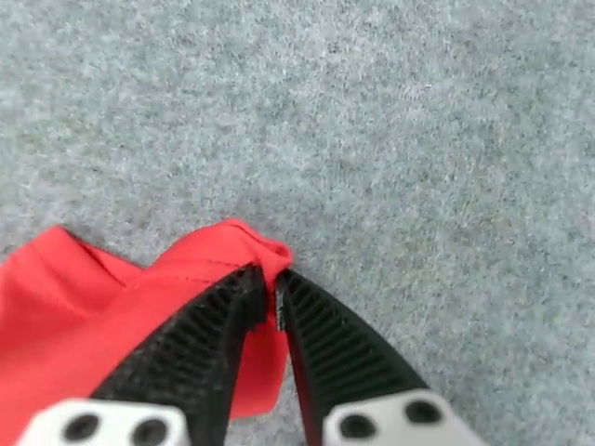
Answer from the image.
lens-to-red shirt at (x=112, y=288) distance: 14.0cm
depth to pixel (x=553, y=213): 16.8cm
more remote of pixel (x=175, y=164) and pixel (x=115, y=377): pixel (x=175, y=164)
